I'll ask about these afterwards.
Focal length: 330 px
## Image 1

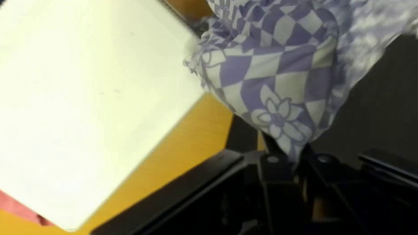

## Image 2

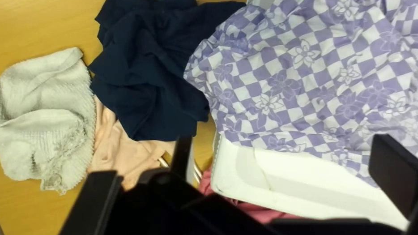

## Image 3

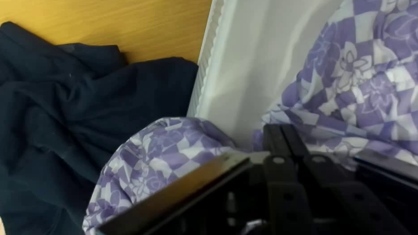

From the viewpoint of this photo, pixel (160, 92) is thirty-two centimetres away.
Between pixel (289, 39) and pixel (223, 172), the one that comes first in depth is pixel (223, 172).
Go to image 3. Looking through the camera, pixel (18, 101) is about thirty centimetres away.
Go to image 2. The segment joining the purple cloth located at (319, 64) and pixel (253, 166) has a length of fifteen centimetres.
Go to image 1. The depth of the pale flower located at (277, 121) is fourteen centimetres.
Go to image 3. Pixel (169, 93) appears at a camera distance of thirty-two centimetres.
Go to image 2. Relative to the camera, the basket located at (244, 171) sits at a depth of forty centimetres.
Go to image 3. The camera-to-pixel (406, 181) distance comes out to eleven centimetres.
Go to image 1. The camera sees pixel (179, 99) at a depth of forty-seven centimetres.
